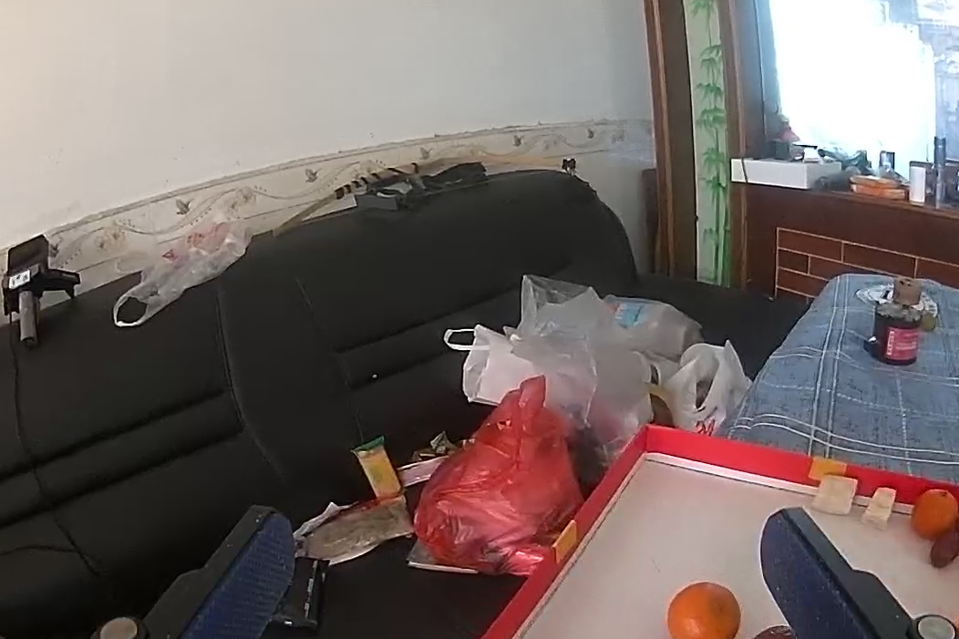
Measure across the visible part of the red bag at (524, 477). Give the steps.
Actual size ≈ 24.9 cm
Edges: (446, 562), (567, 431)
Size in pixels = √((567 − 446)² + (562 − 431)²) = 178 px
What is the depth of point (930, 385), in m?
0.464
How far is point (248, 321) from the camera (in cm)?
87.0
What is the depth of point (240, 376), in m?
0.852
